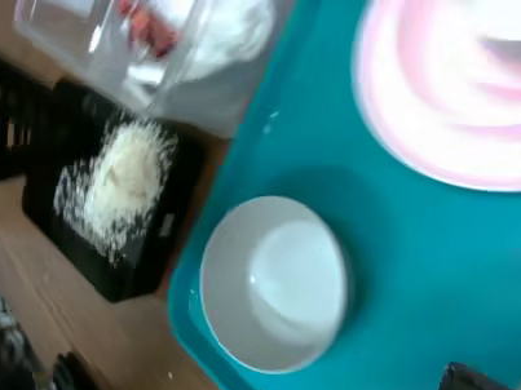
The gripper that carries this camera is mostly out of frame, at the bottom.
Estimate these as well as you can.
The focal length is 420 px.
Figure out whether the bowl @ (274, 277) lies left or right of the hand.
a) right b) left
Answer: a
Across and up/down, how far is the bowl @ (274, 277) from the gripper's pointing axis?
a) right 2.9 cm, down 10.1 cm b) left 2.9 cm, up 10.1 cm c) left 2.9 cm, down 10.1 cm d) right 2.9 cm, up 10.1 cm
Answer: a
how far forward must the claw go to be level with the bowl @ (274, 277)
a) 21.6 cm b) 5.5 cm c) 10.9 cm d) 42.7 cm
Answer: a
